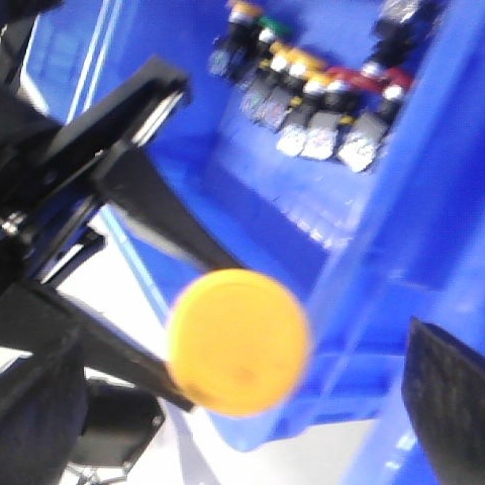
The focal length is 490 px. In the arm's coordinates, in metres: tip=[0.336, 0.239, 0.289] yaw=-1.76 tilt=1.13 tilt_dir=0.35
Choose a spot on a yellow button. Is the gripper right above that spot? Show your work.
Yellow button: pixel (238, 328)
Where the gripper would land: (244, 366)
Error right in the image ≈ 0.004 m
Error up in the image ≈ 0.007 m
Image right, in the arm's axes = (cos(yaw), sin(yaw)) = (cos(-1.76), sin(-1.76)) = (-0.188, -0.982)
Image up, in the arm's axes = (-sin(yaw), cos(yaw)) = (0.982, -0.188)
Move = error right × image right + error up × image up = 0.004 × (-0.188, -0.982) + 0.007 × (0.982, -0.188) = (0.006, -0.005) m
Goal = tip + move = (0.336, 0.239) + (0.006, -0.005) = (0.342, 0.234) m
Distance to move = √(0.006² + (-0.005)²) = 0.008 m
Lined up (within 0.02 m)? 0.008 < 0.02, so yes
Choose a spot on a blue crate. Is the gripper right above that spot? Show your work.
Blue crate: pixel (391, 255)
Where the gripper would land: (244, 366)
Error right in the image ≈ -0.002 m
Error up in the image ≈ 0.059 m
Image right, in the arm's axes = (cos(yaw), sin(yaw)) = (cos(-1.76), sin(-1.76)) = (-0.188, -0.982)
Image up, in the arm's axes = (-sin(yaw), cos(yaw)) = (0.982, -0.188)
Move = error right × image right + error up × image up = -0.002 × (-0.188, -0.982) + 0.059 × (0.982, -0.188) = (0.058, -0.009) m
Goal = tip + move = (0.336, 0.239) + (0.058, -0.009) = (0.394, 0.230) m
Distance to move = √(0.058² + (-0.009)²) = 0.059 m
Lined up (within 0.02 m)? 0.059 ≥ 0.02, so no
